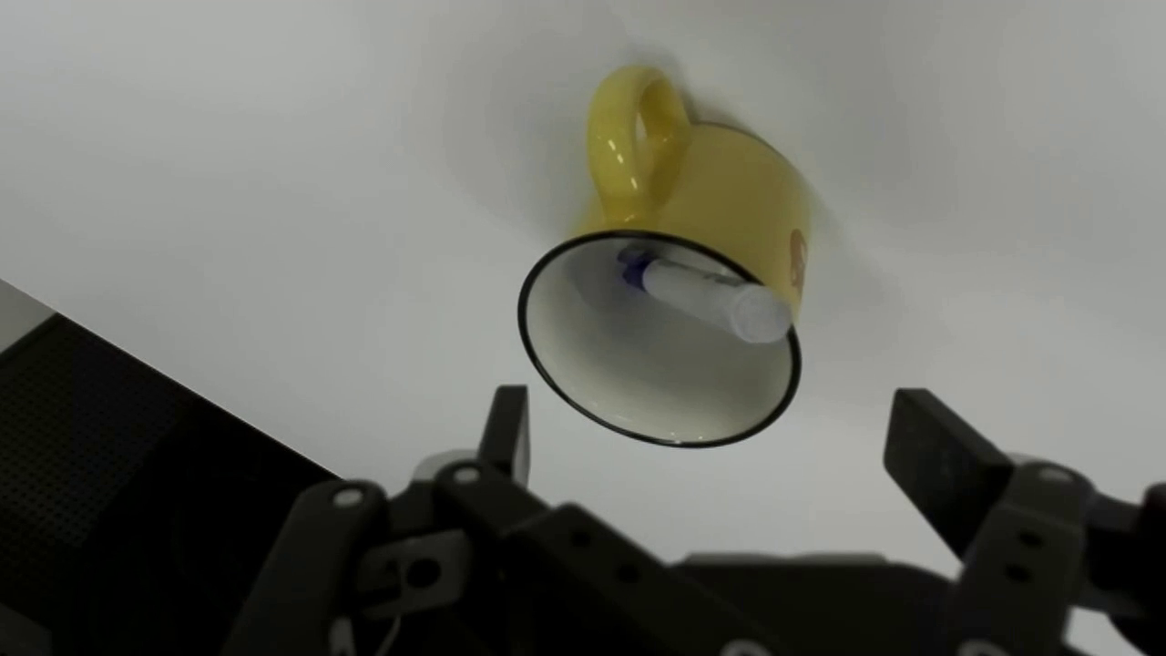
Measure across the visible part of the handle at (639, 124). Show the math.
True size ≈ 5.0 cm
Edges: (639, 66), (639, 219)
Size in pixels = 219 - 66 = 153 px
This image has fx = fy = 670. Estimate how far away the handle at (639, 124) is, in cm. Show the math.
Distance = focal length × true size / size in pixels = 670 × 5.0 / 153 = 21.9 cm
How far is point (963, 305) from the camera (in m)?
0.270
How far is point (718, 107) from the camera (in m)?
0.249
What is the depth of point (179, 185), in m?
0.386
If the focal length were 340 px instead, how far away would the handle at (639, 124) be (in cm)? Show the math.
Distance = focal length × true size / size in pixels = 340 × 5.0 / 153 = 11.1 cm
